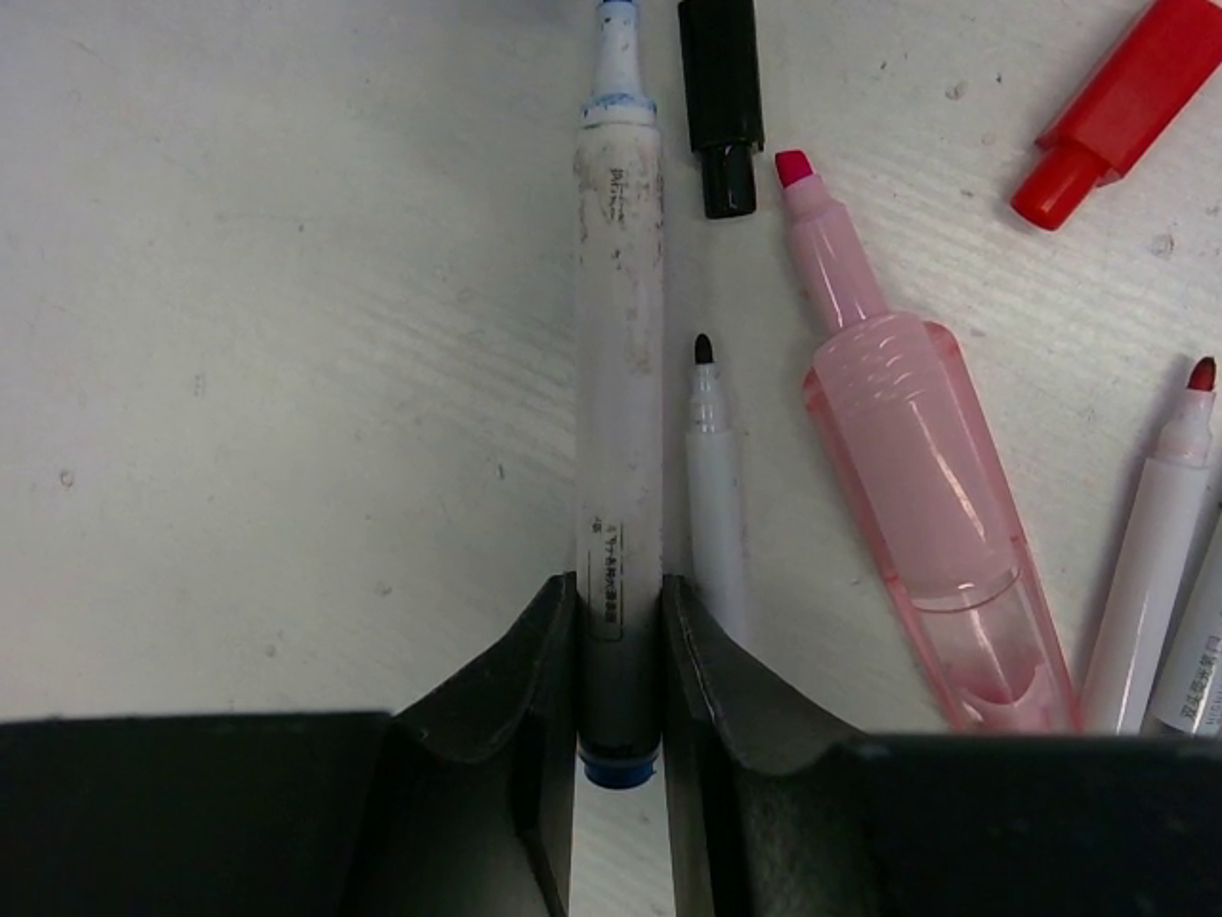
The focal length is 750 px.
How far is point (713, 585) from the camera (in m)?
0.147
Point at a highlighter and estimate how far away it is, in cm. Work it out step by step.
Pixel: (888, 392)
Edges: (839, 474), (984, 422)
Span in pixels = sqrt((984 - 839)^2 + (474 - 422)^2) = 154 px
Physical span ≈ 2.5 cm
Distance = focal length * physical span / span in pixels = 750 * 2.5 / 154 = 12.2 cm
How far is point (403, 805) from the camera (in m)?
0.044
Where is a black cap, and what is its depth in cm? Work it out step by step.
Pixel: (732, 186)
Edges: (689, 110), (761, 104)
Span in pixels = sqrt((761 - 689)^2 + (110 - 104)^2) = 72 px
Physical span ≈ 1.2 cm
Distance = focal length * physical span / span in pixels = 750 * 1.2 / 72 = 12.5 cm
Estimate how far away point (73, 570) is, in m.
0.185
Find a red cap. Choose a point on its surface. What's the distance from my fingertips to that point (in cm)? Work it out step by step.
Where the fingertips would meet: pixel (619, 560), depth ≈ 14.9 cm
Red cap: pixel (1169, 56), depth ≈ 10.6 cm
Forward = object depth - fingertip depth = 10.6 - 14.9 = -4.3 cm
Right of the fingertips ≈ 7.9 cm
Down from the fingertips ≈ -7.7 cm
Distance = sqrt(forward^2 + right^2 + down^2) = sqrt((-4.3)^2 + 7.9^2 + (-7.7)^2) = 11.8 cm
